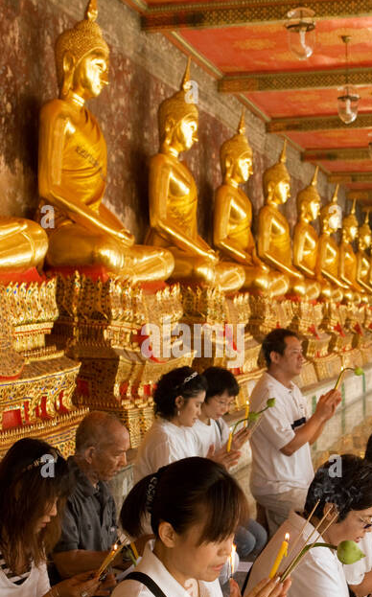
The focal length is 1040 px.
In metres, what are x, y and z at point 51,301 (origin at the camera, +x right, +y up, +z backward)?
(-0.71, -0.02, -5.53)

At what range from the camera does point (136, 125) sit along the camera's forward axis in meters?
8.64

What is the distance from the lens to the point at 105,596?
3794 mm

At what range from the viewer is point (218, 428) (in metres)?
5.19

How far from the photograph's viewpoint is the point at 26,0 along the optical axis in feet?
21.8

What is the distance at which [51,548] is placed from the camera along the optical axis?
2.81 metres

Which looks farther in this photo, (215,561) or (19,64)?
(19,64)

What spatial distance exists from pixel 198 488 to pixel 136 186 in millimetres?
6689

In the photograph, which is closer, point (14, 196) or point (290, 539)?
point (290, 539)

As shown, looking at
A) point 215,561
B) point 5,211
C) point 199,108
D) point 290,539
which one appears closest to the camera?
point 215,561

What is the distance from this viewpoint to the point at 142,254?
658 cm

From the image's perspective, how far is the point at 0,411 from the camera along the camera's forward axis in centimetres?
474

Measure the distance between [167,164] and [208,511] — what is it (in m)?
6.61

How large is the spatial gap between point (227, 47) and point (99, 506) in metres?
6.78

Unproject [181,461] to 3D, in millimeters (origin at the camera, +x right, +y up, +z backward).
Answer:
(-9, -337, -2133)

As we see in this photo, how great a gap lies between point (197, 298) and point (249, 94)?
4.28 meters

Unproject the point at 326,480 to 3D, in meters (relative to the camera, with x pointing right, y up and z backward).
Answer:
(0.38, -0.50, -2.81)

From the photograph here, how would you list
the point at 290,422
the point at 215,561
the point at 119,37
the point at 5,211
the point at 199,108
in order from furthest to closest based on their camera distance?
1. the point at 199,108
2. the point at 119,37
3. the point at 5,211
4. the point at 290,422
5. the point at 215,561

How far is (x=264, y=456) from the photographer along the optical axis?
5.24 meters

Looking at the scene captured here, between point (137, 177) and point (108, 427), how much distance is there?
16.3ft

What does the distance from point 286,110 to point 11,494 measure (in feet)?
35.4

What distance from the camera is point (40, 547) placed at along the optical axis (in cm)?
273
